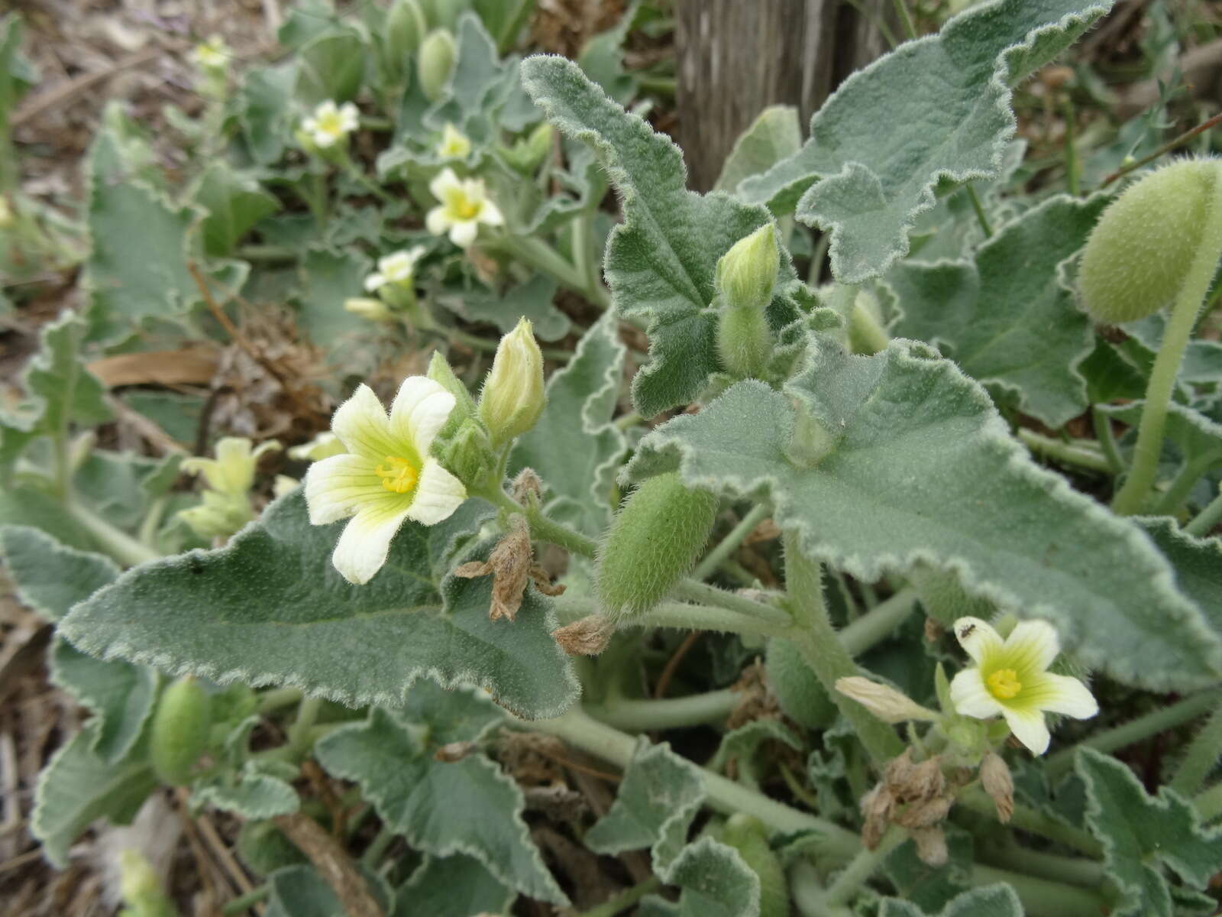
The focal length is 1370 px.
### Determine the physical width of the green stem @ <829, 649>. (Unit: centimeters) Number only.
0.7

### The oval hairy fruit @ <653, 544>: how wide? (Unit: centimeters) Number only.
1.3

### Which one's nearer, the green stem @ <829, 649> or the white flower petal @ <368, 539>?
white flower petal

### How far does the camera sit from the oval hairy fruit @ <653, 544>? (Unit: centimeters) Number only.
19.7

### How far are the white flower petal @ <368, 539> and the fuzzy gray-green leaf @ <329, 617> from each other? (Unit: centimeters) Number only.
2.0

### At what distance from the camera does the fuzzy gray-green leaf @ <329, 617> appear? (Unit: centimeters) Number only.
20.6

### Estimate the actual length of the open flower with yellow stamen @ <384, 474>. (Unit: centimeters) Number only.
3.1

